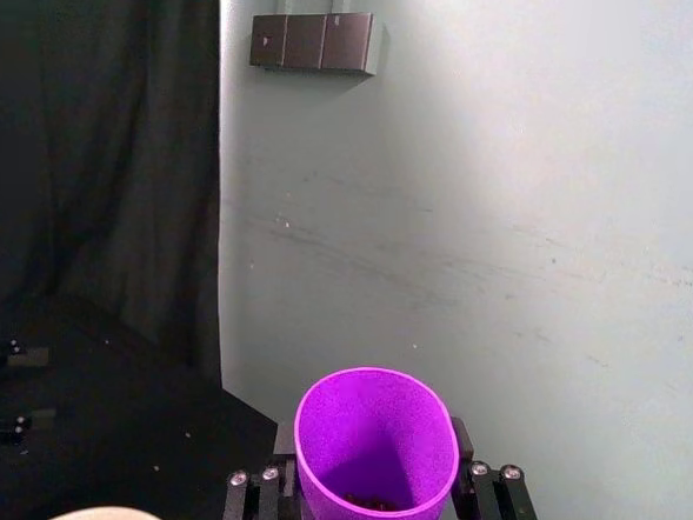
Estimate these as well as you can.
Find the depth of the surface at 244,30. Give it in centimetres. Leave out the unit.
89.8

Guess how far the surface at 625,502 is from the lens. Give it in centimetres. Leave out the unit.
65.0

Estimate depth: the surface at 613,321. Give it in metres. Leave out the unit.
0.627

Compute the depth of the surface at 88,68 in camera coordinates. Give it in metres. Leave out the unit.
0.797

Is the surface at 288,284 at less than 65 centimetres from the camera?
No

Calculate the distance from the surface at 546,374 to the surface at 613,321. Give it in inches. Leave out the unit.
4.9

